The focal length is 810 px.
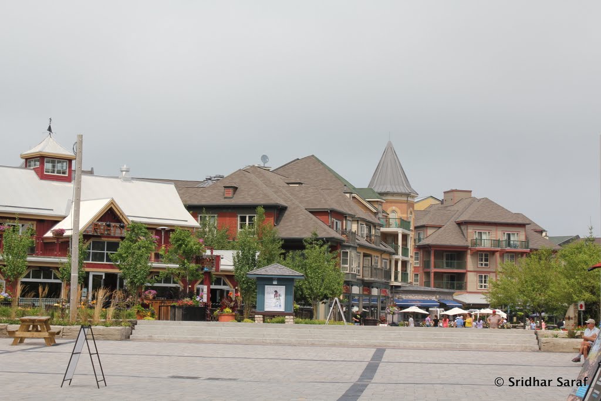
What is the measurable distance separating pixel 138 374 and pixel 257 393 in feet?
12.4

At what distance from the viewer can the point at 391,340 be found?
28672 millimetres

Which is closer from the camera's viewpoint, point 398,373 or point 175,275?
point 398,373

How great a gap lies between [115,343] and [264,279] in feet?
35.9

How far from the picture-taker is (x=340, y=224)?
62.5m

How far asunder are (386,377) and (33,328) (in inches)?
492

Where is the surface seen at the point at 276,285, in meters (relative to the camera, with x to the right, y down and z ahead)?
(-1.04, 3.69, 35.50)

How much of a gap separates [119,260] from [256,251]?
460 inches

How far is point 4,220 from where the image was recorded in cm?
4756

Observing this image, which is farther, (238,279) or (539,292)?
(539,292)

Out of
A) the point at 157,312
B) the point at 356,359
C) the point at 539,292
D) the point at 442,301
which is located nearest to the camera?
the point at 356,359

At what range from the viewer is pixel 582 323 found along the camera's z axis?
48312 mm

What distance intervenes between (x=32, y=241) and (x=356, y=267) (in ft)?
91.5

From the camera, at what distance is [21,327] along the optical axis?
23609mm

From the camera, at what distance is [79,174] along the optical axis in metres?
29.5

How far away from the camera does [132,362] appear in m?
19.0

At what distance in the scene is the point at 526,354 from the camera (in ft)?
83.9

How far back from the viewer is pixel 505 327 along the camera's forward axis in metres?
43.0

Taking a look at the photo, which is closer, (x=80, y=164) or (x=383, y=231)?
(x=80, y=164)

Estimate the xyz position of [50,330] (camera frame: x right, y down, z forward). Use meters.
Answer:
(-7.50, 3.88, 24.34)

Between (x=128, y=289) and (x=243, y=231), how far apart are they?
1647 centimetres

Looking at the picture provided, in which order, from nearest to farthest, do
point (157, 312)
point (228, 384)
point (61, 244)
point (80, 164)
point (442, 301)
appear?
point (228, 384) → point (80, 164) → point (157, 312) → point (61, 244) → point (442, 301)

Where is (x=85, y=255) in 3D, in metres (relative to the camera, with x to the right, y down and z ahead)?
(-10.93, 2.80, 41.31)
